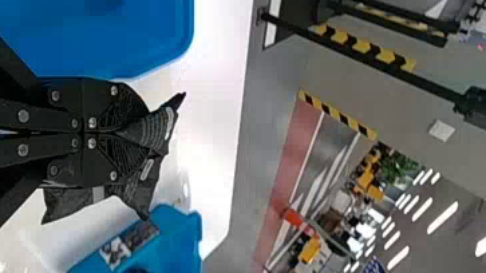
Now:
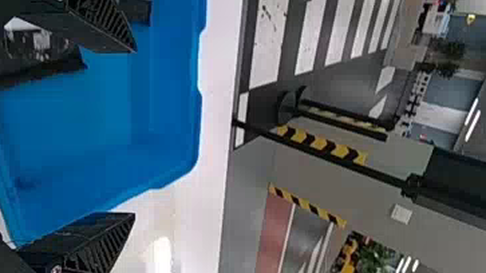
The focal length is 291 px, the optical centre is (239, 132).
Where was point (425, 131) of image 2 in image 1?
[485, 41]
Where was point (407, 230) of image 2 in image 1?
[445, 148]
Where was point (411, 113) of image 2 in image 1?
[474, 18]
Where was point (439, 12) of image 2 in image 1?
out of view
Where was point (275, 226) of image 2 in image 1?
[300, 131]
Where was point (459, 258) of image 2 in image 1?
out of view
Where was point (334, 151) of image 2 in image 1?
[378, 56]
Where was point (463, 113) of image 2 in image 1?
out of view
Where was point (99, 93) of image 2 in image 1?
out of view
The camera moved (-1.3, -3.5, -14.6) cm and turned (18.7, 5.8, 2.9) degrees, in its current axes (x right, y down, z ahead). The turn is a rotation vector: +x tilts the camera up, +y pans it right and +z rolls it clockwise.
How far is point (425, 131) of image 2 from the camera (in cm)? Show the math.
Match in image 1: (485, 41)
Lens distortion: small
Without the rotation = (485, 41) rotated by (-18.7, -5.8, -2.9) degrees = (426, 132)
Shift in x = 426 - 425 = 1 px, too small to triangulate
Estimated depth ≈ 1178.5 cm
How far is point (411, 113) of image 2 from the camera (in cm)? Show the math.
Match in image 1: (474, 18)
Lens distortion: small
Without the rotation = (474, 18) rotated by (-18.7, -5.8, -2.9) degrees = (412, 113)
Shift in x = 412 - 411 = 1 px, too small to triangulate
Estimated depth ≈ 1160.3 cm
